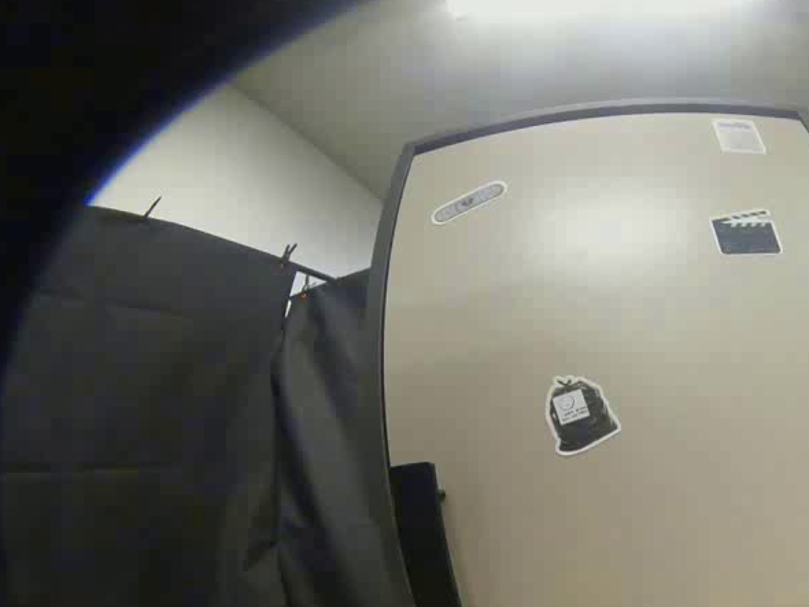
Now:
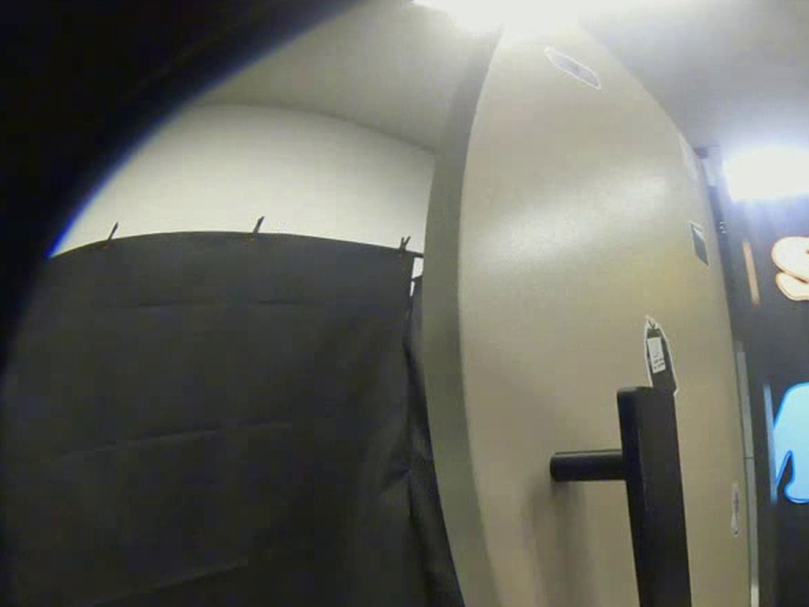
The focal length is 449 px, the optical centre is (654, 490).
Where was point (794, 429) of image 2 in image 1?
hidden
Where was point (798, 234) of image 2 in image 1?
hidden
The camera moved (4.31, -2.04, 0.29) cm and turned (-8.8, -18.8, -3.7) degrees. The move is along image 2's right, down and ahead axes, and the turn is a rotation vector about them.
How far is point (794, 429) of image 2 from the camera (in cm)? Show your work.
In image 1: hidden, so can't triangulate
Estimated depth ≈ 98.1 cm
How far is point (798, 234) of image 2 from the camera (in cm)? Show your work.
In image 1: hidden, so can't triangulate
Estimated depth ≈ 94.5 cm
